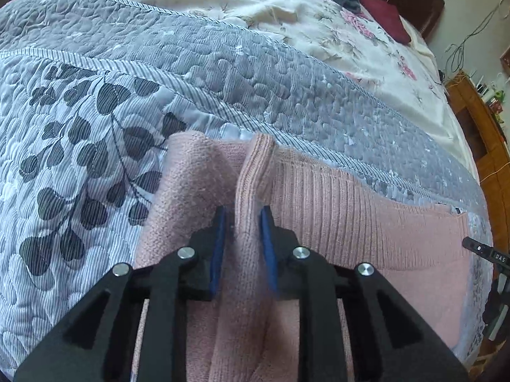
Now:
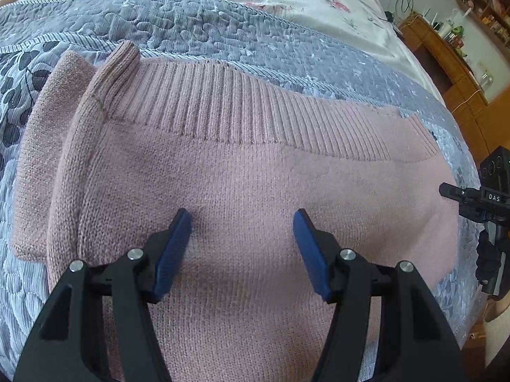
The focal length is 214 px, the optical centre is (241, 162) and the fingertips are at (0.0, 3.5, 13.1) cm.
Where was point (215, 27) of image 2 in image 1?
[324, 104]
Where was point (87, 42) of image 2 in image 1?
[198, 98]
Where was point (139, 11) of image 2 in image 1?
[256, 67]
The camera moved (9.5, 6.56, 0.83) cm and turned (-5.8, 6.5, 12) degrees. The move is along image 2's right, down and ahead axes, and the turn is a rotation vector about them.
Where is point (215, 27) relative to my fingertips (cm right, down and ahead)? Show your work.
Match in image 1: (324, 104)
Lens distortion: too large to triangulate
Depth ≈ 25.2 cm
Right of the camera ≈ -3.7 cm
Down from the camera ≈ -18.6 cm
Offset = (right, down, depth) − fingertips = (-3.7, -18.6, 25.2) − (0.0, 3.5, 13.1) = (-3.7, -22.1, 12.1) cm
Between the fingers? no
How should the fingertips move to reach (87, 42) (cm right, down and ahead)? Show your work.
Match in image 1: (198, 98)
Lens distortion: too large to triangulate
Depth ≈ 15.5 cm
Right of the camera ≈ -16.3 cm
Down from the camera ≈ -12.7 cm
Offset = (right, down, depth) − fingertips = (-16.3, -12.7, 15.5) − (0.0, 3.5, 13.1) = (-16.3, -16.2, 2.4) cm
Between the fingers? no
